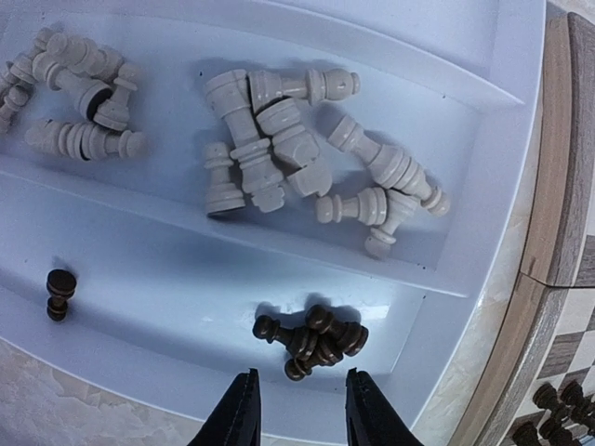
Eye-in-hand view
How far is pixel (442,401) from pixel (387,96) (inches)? ~7 inches.
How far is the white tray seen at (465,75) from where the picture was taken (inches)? ~4 inches.
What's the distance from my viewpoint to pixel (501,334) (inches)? ~6 inches.
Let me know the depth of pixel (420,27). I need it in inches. ~5 inches.
